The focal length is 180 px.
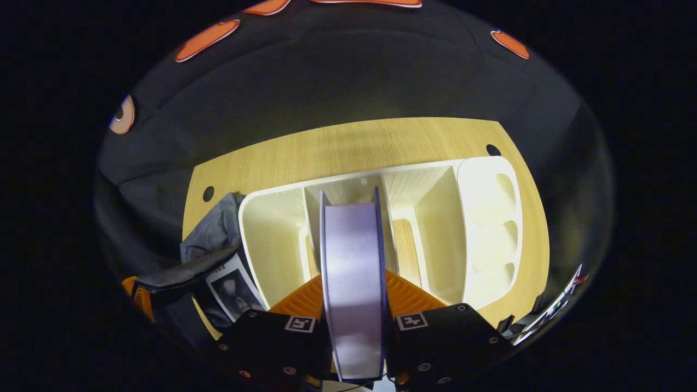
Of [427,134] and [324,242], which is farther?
[427,134]

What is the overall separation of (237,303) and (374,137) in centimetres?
56.4

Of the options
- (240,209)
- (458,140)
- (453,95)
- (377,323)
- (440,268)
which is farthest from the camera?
(458,140)

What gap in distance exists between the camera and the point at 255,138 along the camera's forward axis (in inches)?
16.26

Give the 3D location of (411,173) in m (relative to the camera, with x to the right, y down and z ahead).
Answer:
(0.064, -0.031, 0.172)

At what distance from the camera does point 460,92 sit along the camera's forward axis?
271 mm

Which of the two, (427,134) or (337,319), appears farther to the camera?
(427,134)

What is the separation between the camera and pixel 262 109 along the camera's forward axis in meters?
0.29

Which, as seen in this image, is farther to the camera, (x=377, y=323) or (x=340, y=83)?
(x=340, y=83)

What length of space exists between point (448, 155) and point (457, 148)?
46 mm

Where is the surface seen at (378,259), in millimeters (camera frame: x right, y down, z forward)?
(18, 43, 105)

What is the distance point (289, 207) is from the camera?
0.22 metres

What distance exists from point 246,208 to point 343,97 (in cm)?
30.5

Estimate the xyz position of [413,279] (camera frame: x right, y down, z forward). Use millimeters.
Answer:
(121, 173, 292)

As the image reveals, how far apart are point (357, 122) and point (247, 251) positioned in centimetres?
42.8

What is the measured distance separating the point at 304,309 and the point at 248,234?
0.448 feet

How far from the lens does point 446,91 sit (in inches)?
11.00

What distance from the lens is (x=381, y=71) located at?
0.23m

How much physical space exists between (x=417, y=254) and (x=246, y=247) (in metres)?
0.29

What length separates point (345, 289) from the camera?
3.89 inches

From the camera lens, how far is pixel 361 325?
0.279ft

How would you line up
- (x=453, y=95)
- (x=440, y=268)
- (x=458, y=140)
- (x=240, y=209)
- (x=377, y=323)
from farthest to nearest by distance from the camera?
(x=458, y=140), (x=453, y=95), (x=440, y=268), (x=240, y=209), (x=377, y=323)

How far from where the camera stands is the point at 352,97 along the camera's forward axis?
0.31m
